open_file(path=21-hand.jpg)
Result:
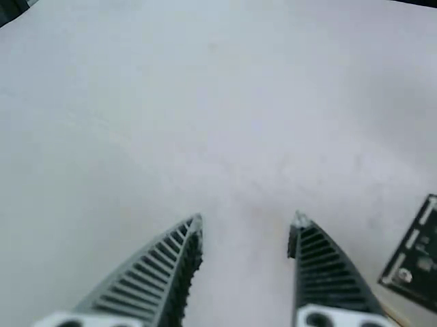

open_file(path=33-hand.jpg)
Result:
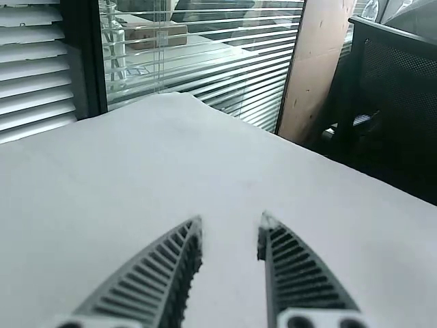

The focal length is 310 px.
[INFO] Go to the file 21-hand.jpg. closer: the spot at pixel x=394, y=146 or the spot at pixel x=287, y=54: the spot at pixel x=394, y=146
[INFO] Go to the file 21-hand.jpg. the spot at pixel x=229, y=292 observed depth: 191 millimeters
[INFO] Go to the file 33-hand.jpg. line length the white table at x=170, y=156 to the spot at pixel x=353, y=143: 484 millimeters
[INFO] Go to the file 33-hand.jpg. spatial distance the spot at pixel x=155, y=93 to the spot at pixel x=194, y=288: 401 millimeters
